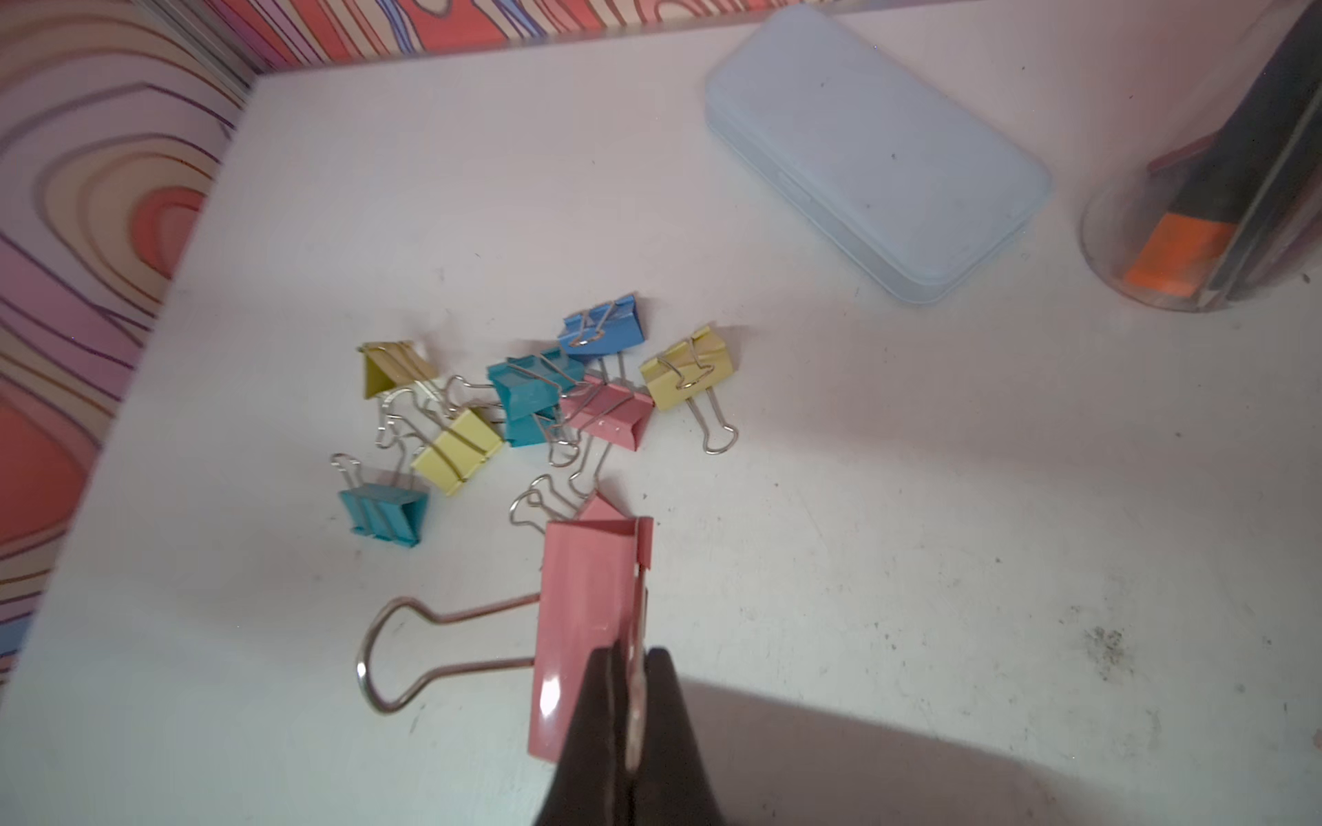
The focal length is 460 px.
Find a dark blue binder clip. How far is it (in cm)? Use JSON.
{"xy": [603, 331], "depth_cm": 29.3}
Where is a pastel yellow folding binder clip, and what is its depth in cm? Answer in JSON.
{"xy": [392, 363], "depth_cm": 30.5}
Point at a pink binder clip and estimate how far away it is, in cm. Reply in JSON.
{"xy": [599, 543], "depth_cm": 11.4}
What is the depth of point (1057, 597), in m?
0.221
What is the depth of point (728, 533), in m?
0.263
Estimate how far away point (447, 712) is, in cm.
27.4
